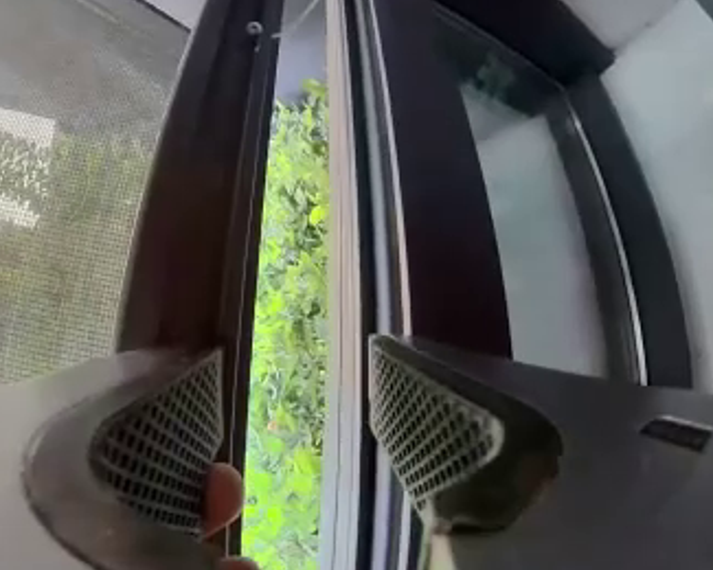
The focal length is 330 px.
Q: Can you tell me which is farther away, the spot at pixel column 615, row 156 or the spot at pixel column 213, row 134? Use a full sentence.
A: Of the spot at pixel column 615, row 156 and the spot at pixel column 213, row 134, the camera is farther from the spot at pixel column 615, row 156.
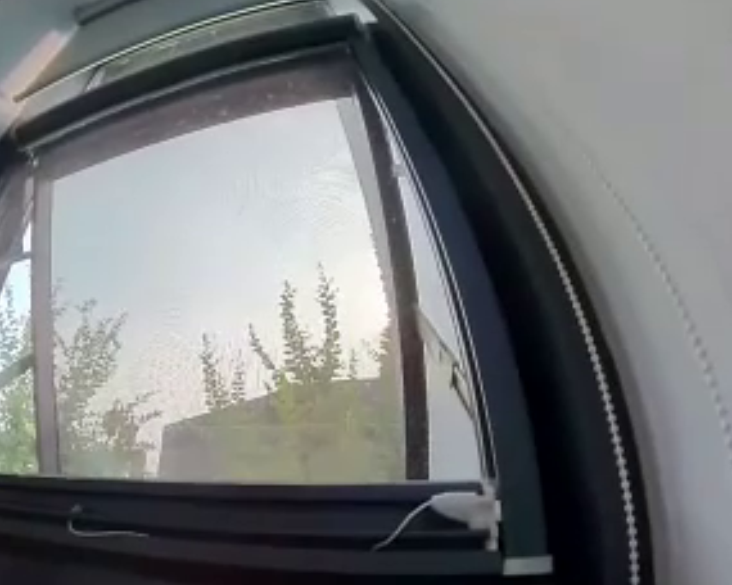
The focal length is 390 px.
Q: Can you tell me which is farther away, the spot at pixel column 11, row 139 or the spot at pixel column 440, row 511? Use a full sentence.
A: Of the spot at pixel column 11, row 139 and the spot at pixel column 440, row 511, the camera is farther from the spot at pixel column 11, row 139.
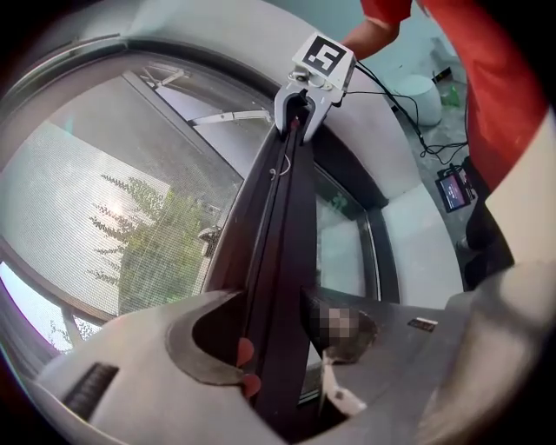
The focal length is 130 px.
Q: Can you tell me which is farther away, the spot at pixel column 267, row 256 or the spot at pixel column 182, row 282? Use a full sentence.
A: Of the spot at pixel column 267, row 256 and the spot at pixel column 182, row 282, the camera is farther from the spot at pixel column 182, row 282.
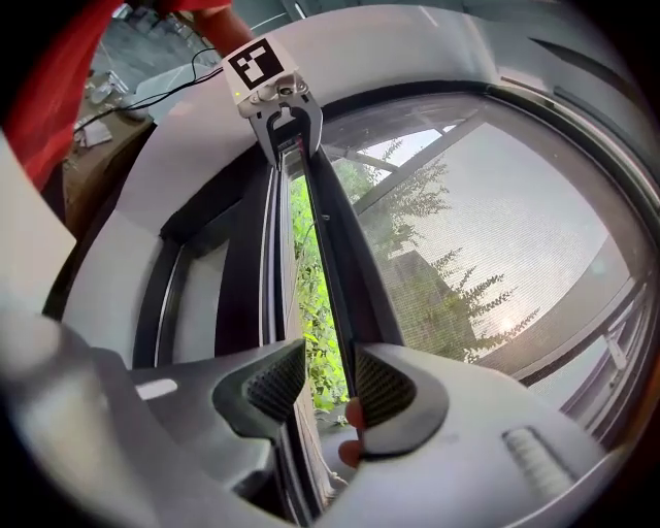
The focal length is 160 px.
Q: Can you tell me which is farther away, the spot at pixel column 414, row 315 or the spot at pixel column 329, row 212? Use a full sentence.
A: Of the spot at pixel column 414, row 315 and the spot at pixel column 329, row 212, the camera is farther from the spot at pixel column 414, row 315.
